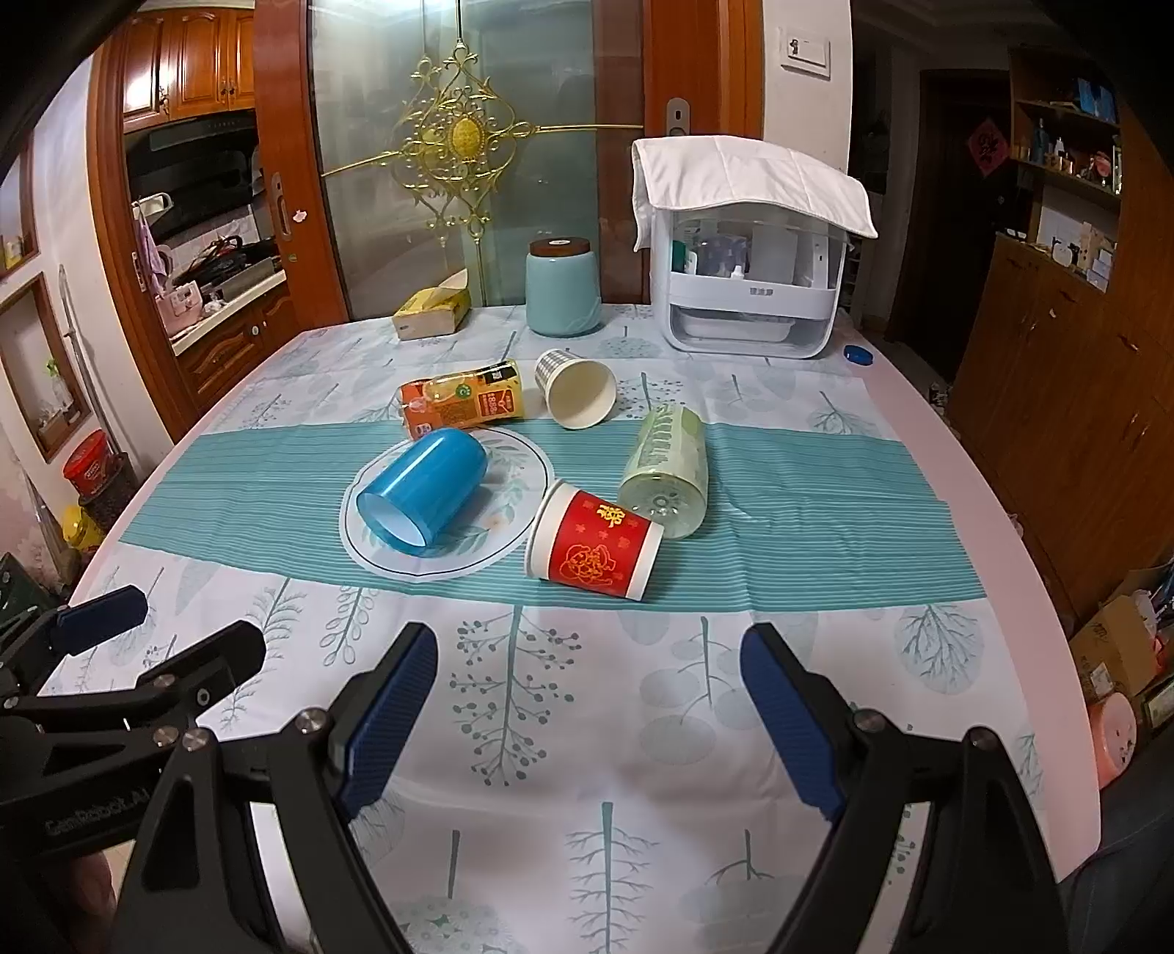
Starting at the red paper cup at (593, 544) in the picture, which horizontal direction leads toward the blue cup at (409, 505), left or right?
left

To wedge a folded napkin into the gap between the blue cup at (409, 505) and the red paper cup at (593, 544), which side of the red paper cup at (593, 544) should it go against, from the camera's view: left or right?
left

